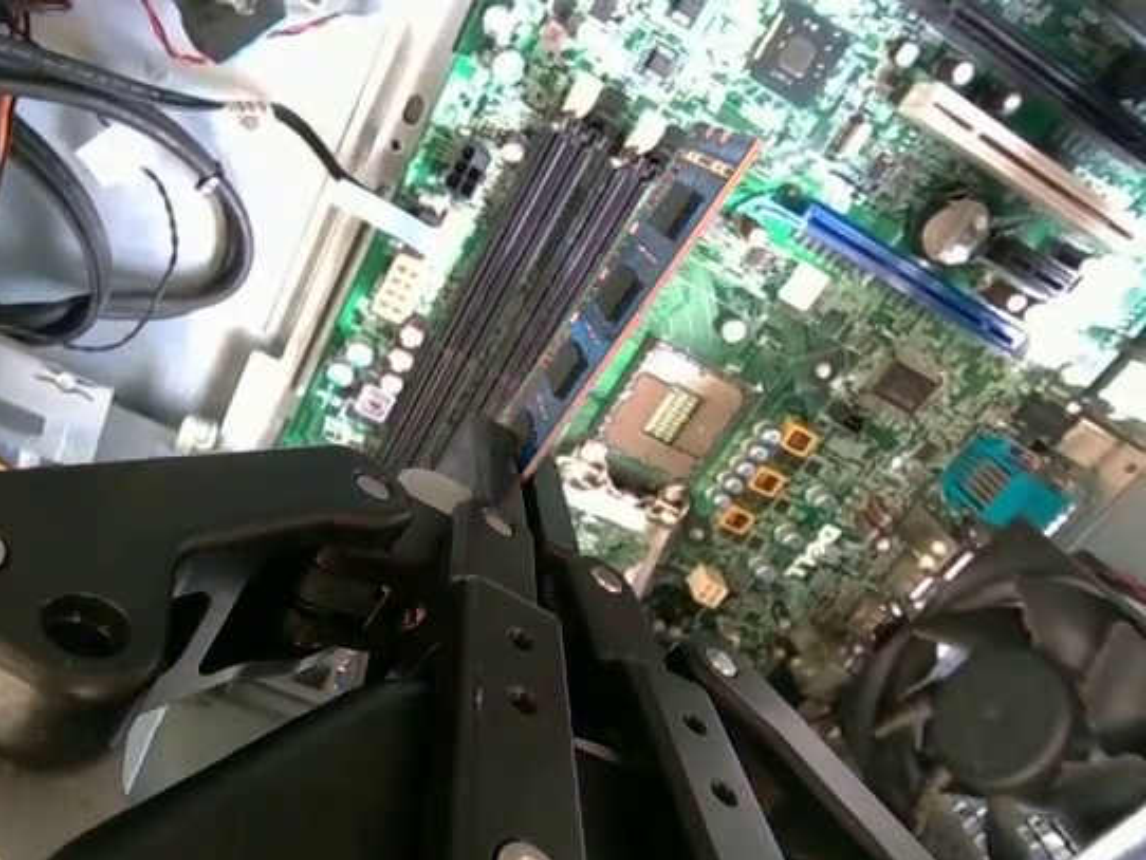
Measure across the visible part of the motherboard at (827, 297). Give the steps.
True span ≈ 23.8 cm
Edges: (430, 118), (1085, 414)
Apparent span = sqrt((1085 - 430)^2 + (414 - 118)^2) = 719 px
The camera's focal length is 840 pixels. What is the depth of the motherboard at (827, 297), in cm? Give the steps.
Distance from the camera = focal length * true span / apparent span = 840 * 23.8 / 719 = 27.8 cm
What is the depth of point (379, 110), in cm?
25.8
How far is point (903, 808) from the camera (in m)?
0.257
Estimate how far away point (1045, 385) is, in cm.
29.2
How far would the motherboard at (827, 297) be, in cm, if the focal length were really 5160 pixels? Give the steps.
Distance from the camera = focal length * true span / apparent span = 5160 * 23.8 / 719 = 170.8 cm
